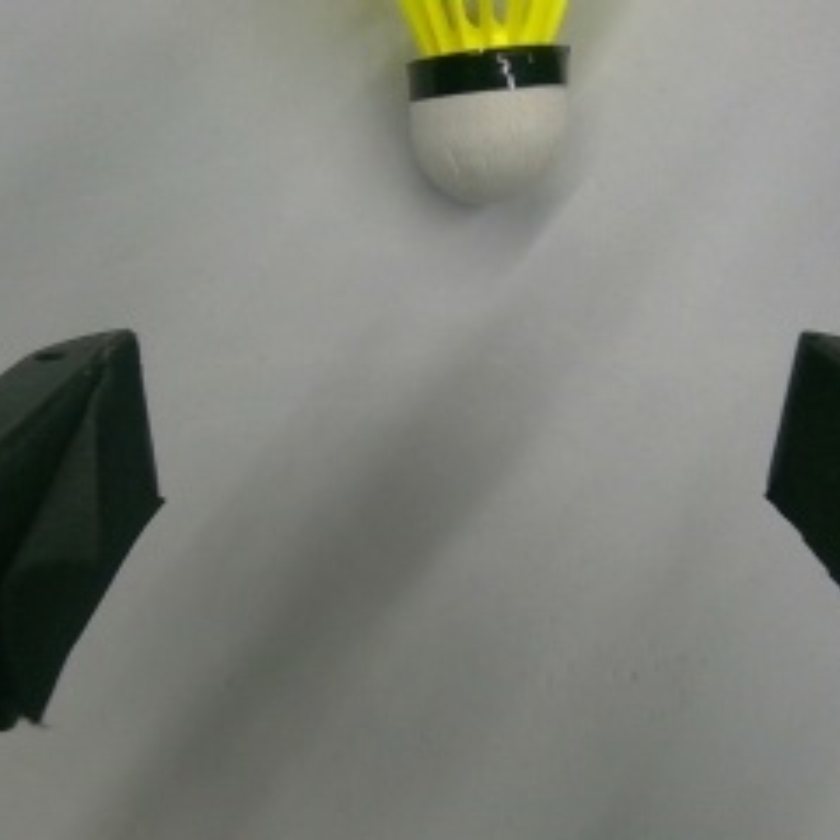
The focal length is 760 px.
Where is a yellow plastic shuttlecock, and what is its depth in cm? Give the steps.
Position in the image: (488, 99)
Edges: (411, 101), (565, 101)
Span in pixels = 565 - 411 = 154 px
True span ~ 2.5 cm
Distance = focal length * true span / span in pixels = 760 * 2.5 / 154 = 12.3 cm
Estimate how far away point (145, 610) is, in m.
0.141
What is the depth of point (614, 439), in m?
0.154
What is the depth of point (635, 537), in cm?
15.6
